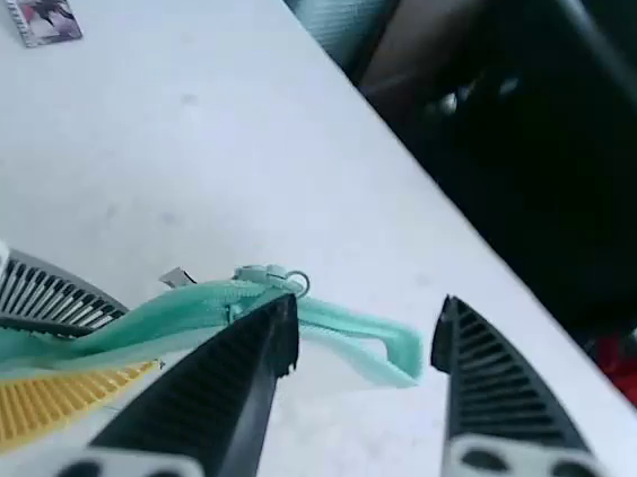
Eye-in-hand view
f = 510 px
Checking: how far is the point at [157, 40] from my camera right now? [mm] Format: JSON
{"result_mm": 513}
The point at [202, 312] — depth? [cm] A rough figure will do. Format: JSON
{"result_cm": 18}
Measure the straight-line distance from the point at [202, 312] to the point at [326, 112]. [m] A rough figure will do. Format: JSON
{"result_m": 0.44}
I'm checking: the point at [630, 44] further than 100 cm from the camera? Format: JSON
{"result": false}
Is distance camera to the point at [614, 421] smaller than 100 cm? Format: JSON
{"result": true}
